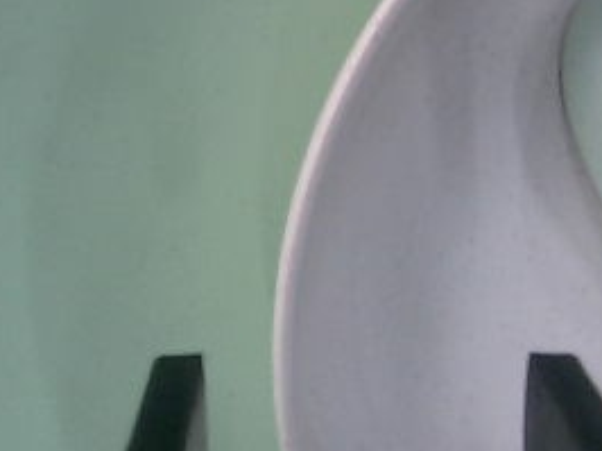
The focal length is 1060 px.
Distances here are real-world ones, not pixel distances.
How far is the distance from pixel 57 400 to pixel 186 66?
0.200ft

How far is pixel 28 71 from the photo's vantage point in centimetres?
16.7

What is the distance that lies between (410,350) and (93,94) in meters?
0.077

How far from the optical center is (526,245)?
0.210 m

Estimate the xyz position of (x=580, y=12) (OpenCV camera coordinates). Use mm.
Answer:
(52, -40, 197)

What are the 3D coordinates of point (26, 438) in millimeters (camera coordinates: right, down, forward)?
(-47, 36, 182)

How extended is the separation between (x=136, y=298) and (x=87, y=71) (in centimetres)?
4.0

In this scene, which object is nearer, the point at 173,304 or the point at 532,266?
the point at 173,304

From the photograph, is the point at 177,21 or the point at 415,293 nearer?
the point at 177,21

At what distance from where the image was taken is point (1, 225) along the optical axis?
0.172 m

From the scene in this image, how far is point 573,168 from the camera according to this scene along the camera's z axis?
0.208 m

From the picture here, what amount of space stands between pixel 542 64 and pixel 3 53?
0.322 ft

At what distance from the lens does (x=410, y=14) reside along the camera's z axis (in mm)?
172

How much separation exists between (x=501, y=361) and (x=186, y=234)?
0.073m

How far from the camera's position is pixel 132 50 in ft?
0.566

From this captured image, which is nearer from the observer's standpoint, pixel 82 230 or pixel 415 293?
pixel 82 230

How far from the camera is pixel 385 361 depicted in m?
0.201

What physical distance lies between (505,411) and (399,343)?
0.034 meters

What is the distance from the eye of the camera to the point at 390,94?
17.8 centimetres

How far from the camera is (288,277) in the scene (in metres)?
0.180

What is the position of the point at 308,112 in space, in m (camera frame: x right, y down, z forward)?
(0.001, -0.020, 0.187)
